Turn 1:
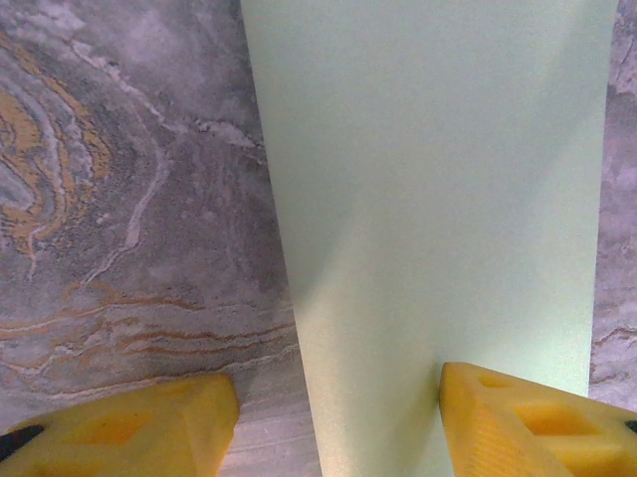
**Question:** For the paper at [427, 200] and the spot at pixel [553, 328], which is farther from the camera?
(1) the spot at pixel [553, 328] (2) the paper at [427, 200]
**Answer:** (1) the spot at pixel [553, 328]

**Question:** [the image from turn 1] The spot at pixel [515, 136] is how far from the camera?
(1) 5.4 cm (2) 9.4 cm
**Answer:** (2) 9.4 cm

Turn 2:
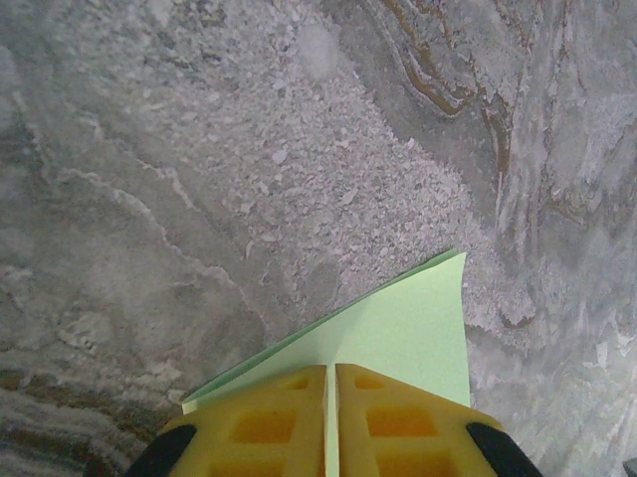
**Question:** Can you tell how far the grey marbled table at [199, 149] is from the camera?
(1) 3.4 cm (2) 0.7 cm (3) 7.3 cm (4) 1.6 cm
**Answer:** (3) 7.3 cm

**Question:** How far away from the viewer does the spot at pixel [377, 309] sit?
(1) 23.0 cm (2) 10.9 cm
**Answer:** (2) 10.9 cm

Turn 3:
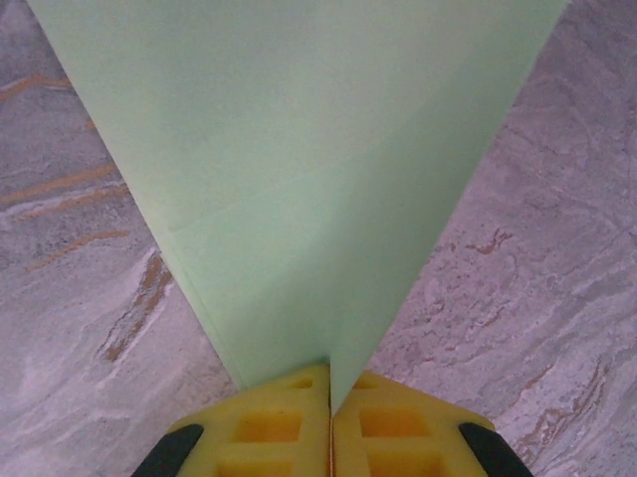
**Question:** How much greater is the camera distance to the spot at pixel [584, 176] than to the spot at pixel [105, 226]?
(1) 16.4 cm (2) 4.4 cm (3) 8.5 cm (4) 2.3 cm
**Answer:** (2) 4.4 cm

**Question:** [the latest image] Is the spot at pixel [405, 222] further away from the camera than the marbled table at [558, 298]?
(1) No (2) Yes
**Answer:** (1) No

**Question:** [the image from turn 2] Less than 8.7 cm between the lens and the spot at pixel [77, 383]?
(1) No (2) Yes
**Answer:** (2) Yes

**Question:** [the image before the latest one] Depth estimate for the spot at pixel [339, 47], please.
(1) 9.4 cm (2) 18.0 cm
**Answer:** (1) 9.4 cm

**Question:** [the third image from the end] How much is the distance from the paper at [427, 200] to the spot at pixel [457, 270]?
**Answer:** 2.0 cm.

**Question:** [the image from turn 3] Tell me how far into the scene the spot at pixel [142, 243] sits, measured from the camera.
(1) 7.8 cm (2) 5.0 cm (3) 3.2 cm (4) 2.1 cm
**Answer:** (1) 7.8 cm

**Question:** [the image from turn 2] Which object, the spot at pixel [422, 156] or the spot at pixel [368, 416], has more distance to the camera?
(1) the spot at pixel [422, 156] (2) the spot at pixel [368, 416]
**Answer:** (1) the spot at pixel [422, 156]

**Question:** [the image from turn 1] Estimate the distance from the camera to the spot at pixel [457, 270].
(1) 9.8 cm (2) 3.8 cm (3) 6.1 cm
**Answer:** (1) 9.8 cm

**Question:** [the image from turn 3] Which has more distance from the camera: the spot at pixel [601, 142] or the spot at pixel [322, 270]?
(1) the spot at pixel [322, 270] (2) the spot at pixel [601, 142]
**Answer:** (2) the spot at pixel [601, 142]

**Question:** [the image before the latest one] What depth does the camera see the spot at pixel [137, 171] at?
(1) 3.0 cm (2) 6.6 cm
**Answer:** (2) 6.6 cm

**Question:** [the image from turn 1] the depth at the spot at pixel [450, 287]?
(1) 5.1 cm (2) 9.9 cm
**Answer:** (2) 9.9 cm

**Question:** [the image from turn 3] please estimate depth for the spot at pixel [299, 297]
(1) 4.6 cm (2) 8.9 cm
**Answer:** (2) 8.9 cm

